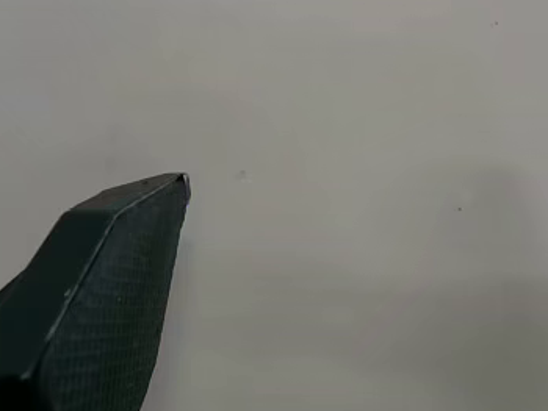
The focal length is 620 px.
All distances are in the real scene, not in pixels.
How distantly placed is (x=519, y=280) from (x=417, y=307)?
0.02 m

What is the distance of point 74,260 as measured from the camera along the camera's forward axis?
0.07 metres

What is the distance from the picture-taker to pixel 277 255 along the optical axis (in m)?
0.10

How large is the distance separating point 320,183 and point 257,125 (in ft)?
0.06

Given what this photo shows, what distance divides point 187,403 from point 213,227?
0.095ft

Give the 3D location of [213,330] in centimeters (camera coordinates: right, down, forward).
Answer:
(-0.9, 1.9, 9.9)

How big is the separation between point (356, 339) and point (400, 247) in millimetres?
18

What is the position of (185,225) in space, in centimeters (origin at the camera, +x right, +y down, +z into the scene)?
(-1.5, 0.3, 10.7)

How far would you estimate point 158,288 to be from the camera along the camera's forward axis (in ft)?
0.31

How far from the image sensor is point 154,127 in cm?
11.6

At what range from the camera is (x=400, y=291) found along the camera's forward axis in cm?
10.2

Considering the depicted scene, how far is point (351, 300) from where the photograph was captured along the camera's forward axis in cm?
10.3

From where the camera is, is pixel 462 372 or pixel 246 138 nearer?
pixel 462 372

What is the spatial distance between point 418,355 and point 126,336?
46 mm

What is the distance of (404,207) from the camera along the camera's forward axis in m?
0.11

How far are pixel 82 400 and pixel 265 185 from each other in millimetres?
53

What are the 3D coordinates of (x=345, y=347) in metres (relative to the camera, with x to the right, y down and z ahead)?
(0.011, 0.023, 0.099)

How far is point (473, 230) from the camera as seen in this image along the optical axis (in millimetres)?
104

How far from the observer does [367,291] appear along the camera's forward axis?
0.338 ft
